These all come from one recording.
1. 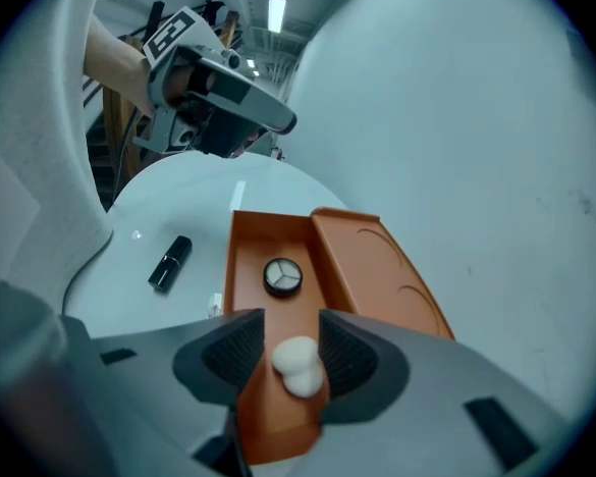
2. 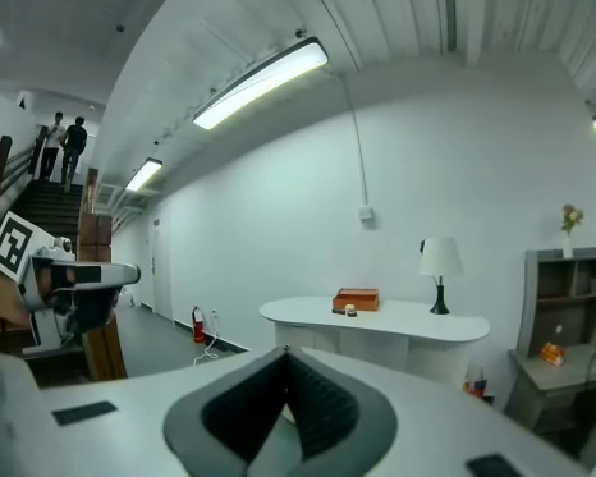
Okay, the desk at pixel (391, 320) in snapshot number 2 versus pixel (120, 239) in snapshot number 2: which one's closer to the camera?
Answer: desk at pixel (391, 320) in snapshot number 2
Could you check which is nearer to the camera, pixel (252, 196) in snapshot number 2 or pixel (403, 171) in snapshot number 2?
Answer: pixel (403, 171) in snapshot number 2
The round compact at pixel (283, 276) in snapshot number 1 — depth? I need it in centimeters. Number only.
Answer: 18.6
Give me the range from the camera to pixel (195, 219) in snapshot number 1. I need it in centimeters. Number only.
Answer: 22.8
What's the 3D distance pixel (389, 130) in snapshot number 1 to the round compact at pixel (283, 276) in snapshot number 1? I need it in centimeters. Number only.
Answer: 43.7
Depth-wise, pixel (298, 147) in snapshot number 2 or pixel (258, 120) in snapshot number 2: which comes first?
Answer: pixel (298, 147) in snapshot number 2
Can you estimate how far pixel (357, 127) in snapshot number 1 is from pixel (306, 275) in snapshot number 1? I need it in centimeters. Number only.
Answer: 53.2
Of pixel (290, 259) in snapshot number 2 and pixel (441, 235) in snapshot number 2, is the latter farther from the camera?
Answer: No.
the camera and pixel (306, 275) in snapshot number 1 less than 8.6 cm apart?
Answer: No.
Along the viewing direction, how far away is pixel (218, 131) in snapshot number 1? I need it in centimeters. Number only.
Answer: 14.1
